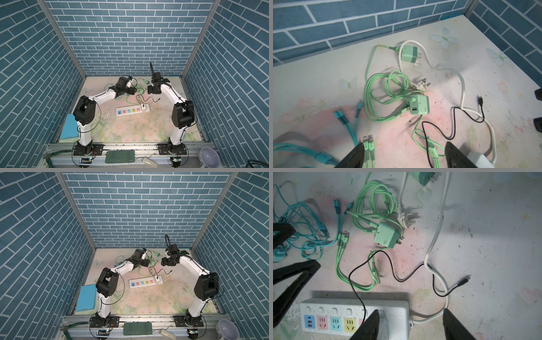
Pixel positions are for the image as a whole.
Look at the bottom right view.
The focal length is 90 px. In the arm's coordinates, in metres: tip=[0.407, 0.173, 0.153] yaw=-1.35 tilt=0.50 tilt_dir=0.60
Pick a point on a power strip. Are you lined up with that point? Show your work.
Power strip: at (338, 304)
Spot straight below the gripper: (420, 281)
Error right in the image ≈ -0.203 m
Error up in the image ≈ -0.055 m
Image right, in the arm's axes = (cos(yaw), sin(yaw)) = (cos(-1.35), sin(-1.35)) = (0.219, -0.976)
Image up, in the arm's axes = (-sin(yaw), cos(yaw)) = (0.976, 0.219)
Move = error right × image right + error up × image up = -0.203 × (0.219, -0.976) + (-0.055) × (0.976, 0.219) = (-0.098, 0.186) m
Target = tip + move = (0.407, 0.173) + (-0.098, 0.186) = (0.309, 0.359) m
Distance to move = √((-0.098)² + 0.186²) = 0.210 m
Lined up (within 0.02 m)? 0.210 ≥ 0.02, so no
